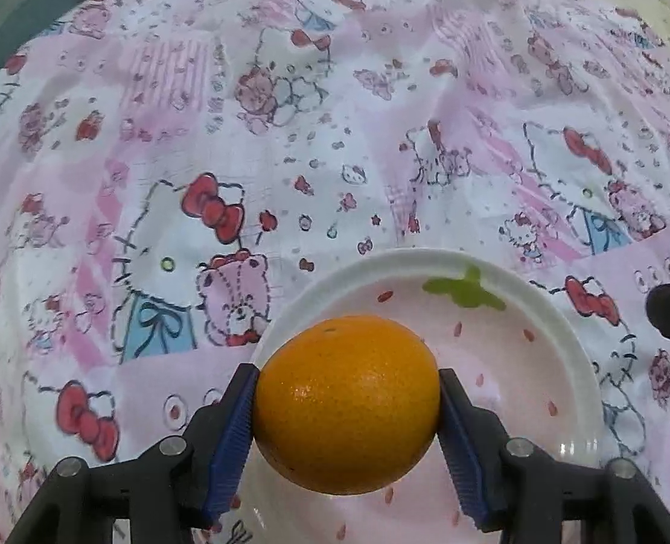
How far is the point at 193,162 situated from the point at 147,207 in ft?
0.162

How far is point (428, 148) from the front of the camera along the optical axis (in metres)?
0.252

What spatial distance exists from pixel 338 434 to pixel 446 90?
28.8cm

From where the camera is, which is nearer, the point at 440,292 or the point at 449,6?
the point at 440,292

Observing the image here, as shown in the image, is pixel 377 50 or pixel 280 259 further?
pixel 377 50

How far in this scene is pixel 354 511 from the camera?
0.161 m

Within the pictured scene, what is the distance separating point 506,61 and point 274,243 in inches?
12.40

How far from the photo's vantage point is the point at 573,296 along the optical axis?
20.9 cm

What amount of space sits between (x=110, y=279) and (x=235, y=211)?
93mm

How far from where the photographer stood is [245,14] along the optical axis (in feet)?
1.056

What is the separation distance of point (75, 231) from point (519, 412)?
0.313 meters

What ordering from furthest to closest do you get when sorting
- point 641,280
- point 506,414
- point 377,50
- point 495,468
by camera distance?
1. point 377,50
2. point 641,280
3. point 506,414
4. point 495,468

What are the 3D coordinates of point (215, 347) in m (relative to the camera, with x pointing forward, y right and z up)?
(0.192, -0.065, -0.040)

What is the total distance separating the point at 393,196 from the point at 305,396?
0.168 meters

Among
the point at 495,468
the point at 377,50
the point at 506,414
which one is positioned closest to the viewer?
the point at 495,468

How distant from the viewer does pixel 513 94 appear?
1.005 feet

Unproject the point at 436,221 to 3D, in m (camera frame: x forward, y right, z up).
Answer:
(0.239, 0.067, 0.034)

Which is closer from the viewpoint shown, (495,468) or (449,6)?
(495,468)

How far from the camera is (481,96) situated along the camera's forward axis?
1.006ft

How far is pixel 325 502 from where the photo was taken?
16.1 cm

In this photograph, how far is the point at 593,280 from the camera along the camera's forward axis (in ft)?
0.703

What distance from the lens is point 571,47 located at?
35.2 cm

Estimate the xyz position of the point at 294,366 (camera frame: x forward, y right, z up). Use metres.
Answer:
(0.099, -0.011, -0.026)
